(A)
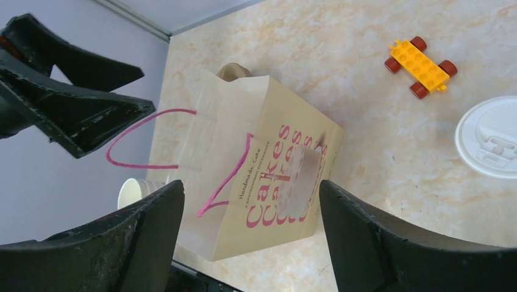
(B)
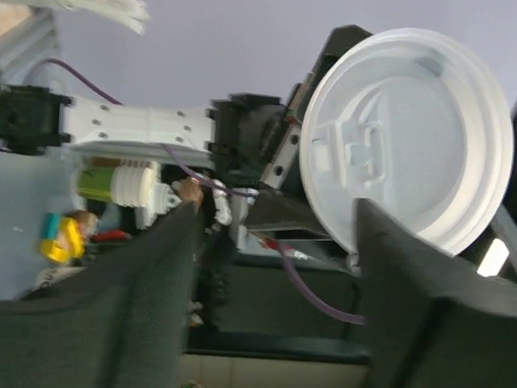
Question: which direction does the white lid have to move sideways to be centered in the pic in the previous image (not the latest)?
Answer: left

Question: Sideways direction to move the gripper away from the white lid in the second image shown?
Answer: left

